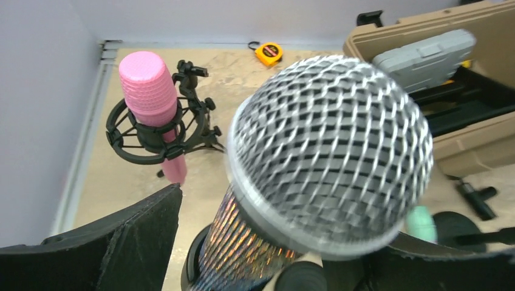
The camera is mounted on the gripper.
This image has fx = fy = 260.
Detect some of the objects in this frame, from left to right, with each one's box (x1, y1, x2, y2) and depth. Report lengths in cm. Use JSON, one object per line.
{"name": "pink microphone", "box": [118, 51, 187, 185], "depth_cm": 21.5}
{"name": "yellow tape measure", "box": [248, 41, 283, 67], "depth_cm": 62.8}
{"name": "beige plastic toolbox", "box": [343, 0, 515, 176], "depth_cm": 27.3}
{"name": "black plastic part", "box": [356, 10, 383, 27], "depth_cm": 50.6}
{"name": "gray plastic case", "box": [372, 29, 476, 93], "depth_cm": 48.7}
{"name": "mint green object", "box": [406, 206, 437, 244], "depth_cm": 46.0}
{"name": "black plastic part", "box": [410, 67, 515, 137], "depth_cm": 55.0}
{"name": "black plastic part", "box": [433, 212, 487, 253], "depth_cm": 48.4}
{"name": "black plastic part", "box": [456, 181, 497, 221], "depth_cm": 50.2}

